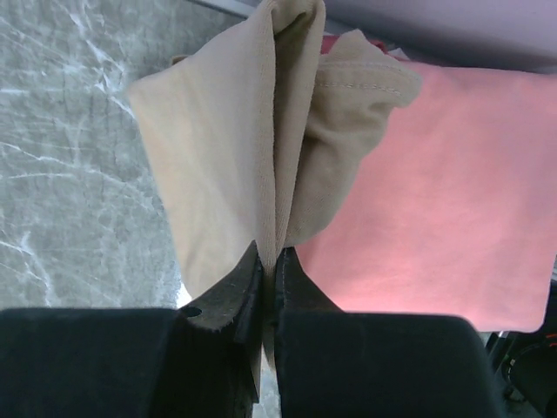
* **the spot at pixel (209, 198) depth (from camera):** 245 mm
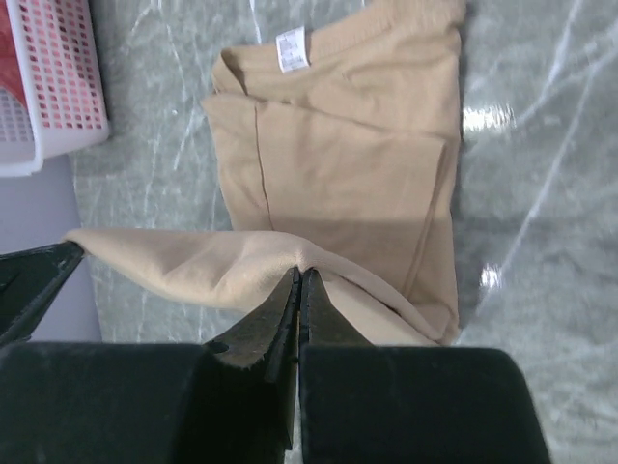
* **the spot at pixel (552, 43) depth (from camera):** 216 mm
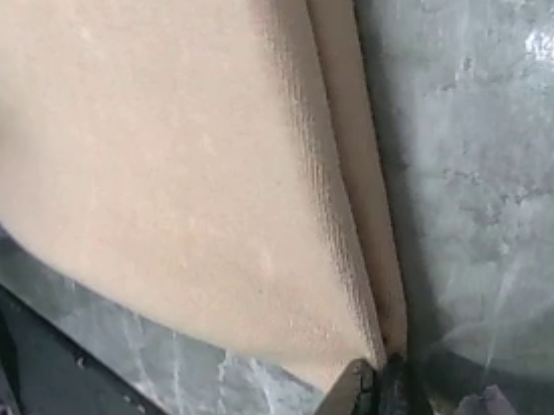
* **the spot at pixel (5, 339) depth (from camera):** 432 mm
